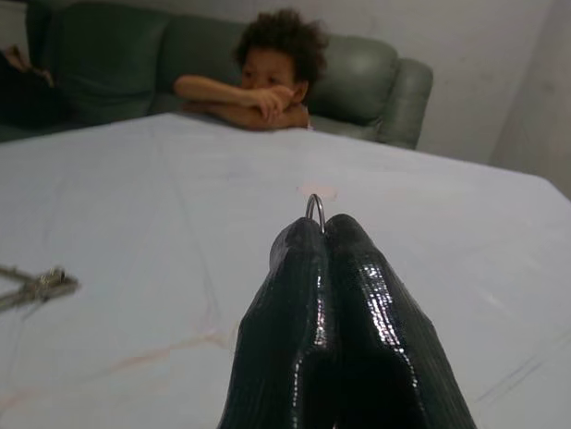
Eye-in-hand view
From the surface at (172, 295) to the surface at (18, 350) it is 3.4 in.
The range from the camera to the surface at (12, 342) is 7.9 in.
The camera is separated from the surface at (172, 295) by 10.0 in.
The distance of the surface at (457, 245) from the surface at (12, 342) is about 15.1 in.
